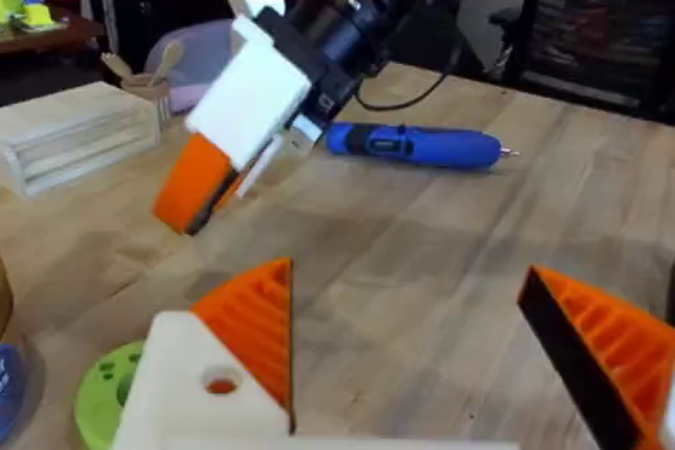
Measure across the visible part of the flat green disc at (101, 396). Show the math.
Real span ≈ 6.7 cm
Edge pixels: (85, 446), (117, 348)
Apparent span = √((117 − 85)² + (446 − 348)²) = 103 px
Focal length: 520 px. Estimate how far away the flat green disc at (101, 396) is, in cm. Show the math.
Depth = focal length × real span / apparent span = 520 × 6.7 / 103 = 33.8 cm
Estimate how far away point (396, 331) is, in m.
0.405
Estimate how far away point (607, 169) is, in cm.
64.9
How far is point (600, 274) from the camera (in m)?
0.474
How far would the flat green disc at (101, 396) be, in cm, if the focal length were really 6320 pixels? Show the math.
Depth = focal length × real span / apparent span = 6320 × 6.7 / 103 = 411.1 cm
